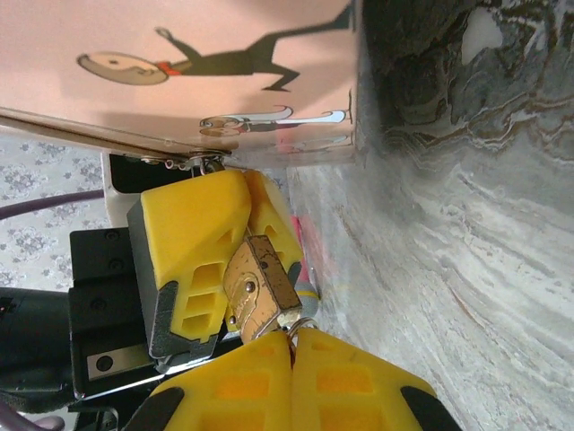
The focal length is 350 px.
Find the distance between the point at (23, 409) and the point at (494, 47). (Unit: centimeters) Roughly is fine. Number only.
26
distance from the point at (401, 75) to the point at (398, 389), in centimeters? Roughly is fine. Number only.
17
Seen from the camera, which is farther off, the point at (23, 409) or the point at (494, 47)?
point at (23, 409)
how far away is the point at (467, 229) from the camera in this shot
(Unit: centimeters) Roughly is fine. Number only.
15
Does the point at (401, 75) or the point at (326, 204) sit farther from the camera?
point at (326, 204)
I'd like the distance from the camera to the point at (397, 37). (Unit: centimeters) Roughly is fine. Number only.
19
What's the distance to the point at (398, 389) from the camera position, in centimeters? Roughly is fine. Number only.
6
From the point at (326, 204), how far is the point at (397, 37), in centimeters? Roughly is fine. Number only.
22
